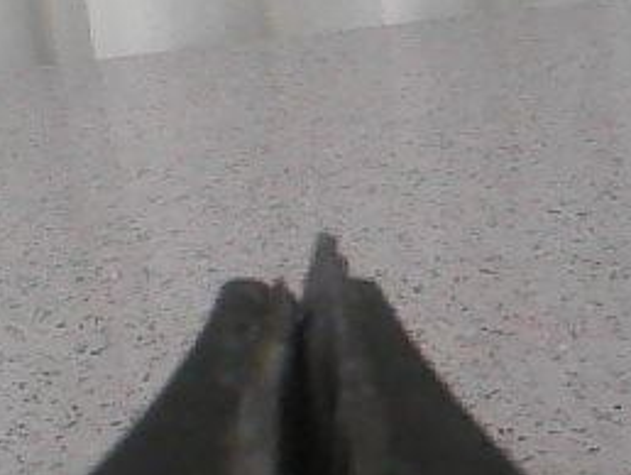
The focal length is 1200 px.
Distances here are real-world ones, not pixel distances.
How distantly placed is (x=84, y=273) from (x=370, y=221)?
103 mm

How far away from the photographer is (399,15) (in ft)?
2.27

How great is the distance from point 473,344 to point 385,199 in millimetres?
118

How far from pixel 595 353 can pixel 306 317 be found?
8.77 inches

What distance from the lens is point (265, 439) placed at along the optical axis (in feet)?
0.30

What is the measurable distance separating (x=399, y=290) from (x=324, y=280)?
0.26m

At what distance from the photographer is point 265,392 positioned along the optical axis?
98 millimetres

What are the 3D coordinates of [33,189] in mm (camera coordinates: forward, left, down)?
(518, 122, -21)

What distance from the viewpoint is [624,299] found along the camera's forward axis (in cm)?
35.5

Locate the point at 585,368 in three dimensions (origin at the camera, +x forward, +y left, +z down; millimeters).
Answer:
(324, -71, 34)

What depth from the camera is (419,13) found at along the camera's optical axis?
0.69 metres

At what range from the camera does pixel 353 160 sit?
1.625ft

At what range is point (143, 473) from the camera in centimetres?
8.4

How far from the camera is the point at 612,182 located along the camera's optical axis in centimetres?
43.6

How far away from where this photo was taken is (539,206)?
0.42 m

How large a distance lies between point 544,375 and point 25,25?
486mm

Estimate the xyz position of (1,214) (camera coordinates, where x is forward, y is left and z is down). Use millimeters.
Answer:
(494, 129, -10)

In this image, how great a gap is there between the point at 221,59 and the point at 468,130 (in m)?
0.21
